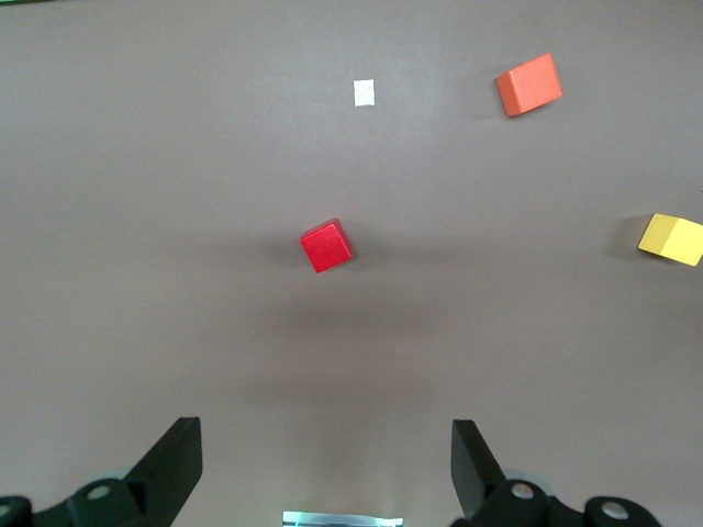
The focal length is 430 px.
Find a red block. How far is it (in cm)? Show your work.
Location: (325, 244)
Edge pixels: (316, 226), (336, 265)
Size in the image = sqrt((336 - 316)^2 + (265 - 226)^2) = 44 px
Actual size ≈ 5.3 cm
Depth = focal length * actual size / size in the image = 430 * 5.3 / 44 = 51.8 cm
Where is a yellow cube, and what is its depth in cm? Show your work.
Location: (674, 238)
Edge pixels: (668, 257), (681, 218)
Size in the image = sqrt((681 - 668)^2 + (257 - 218)^2) = 41 px
Actual size ≈ 4.9 cm
Depth = focal length * actual size / size in the image = 430 * 4.9 / 41 = 51.4 cm
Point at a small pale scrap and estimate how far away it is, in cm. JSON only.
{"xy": [365, 96], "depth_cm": 52.5}
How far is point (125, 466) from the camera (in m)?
0.667
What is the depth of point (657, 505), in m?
0.675
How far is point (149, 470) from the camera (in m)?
0.115
